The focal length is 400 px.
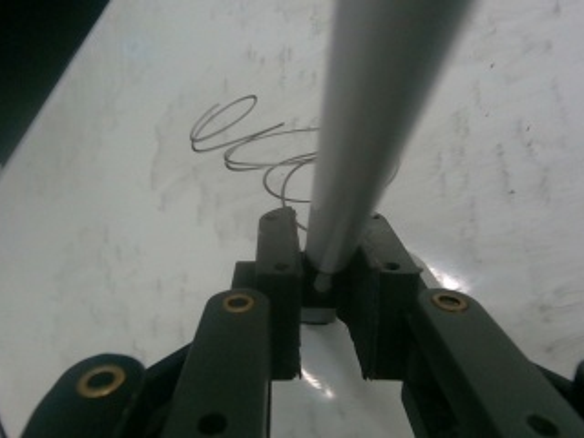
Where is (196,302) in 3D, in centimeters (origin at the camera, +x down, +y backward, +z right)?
(3.0, -14.3, -3.5)

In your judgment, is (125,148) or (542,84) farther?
(125,148)

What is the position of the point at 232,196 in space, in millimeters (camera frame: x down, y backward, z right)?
(-9, -152, -23)

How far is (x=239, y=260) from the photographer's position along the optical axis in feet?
0.456

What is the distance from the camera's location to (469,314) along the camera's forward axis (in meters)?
0.067

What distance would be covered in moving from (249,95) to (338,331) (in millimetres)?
110

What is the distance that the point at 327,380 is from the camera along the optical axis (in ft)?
0.364

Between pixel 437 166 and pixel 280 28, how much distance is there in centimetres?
10.0

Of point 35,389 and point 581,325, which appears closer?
point 581,325

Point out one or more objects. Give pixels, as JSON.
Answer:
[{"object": "grey pen", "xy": [364, 117]}]

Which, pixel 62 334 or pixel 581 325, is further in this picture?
pixel 62 334

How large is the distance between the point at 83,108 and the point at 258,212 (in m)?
0.159

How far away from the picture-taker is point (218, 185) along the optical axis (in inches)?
6.22

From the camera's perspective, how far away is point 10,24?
0.310 m

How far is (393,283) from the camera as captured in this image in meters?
0.072

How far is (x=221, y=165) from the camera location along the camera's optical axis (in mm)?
161

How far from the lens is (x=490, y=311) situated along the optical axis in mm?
97
